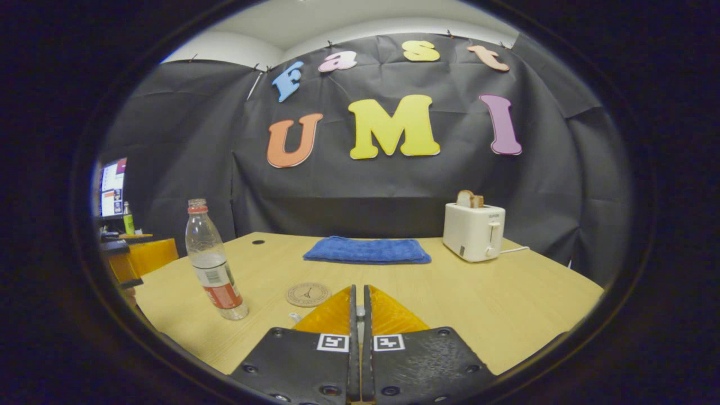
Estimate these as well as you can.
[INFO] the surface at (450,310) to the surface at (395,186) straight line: 513 mm
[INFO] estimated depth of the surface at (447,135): 544 mm
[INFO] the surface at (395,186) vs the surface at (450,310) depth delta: 409 mm
